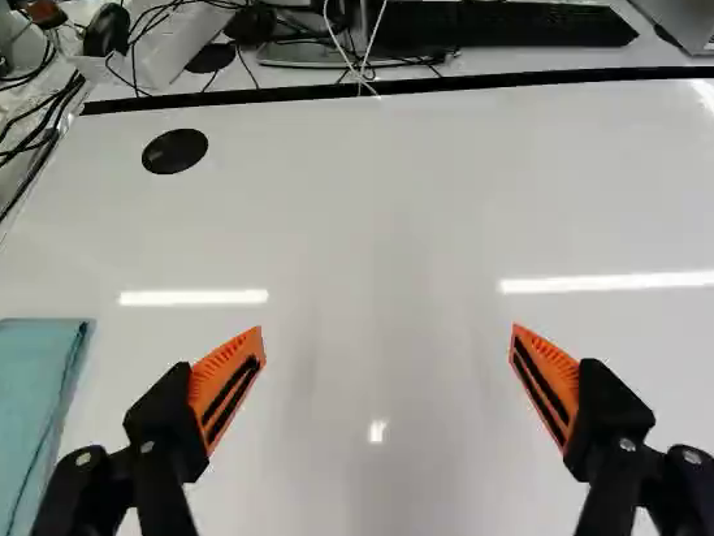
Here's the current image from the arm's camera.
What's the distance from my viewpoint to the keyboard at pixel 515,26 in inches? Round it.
Depth: 19 inches.
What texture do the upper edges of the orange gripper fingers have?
Ridged, with fine parallel lines
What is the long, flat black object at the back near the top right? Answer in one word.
Keyboard
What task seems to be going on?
None clear; grippers are open and empty
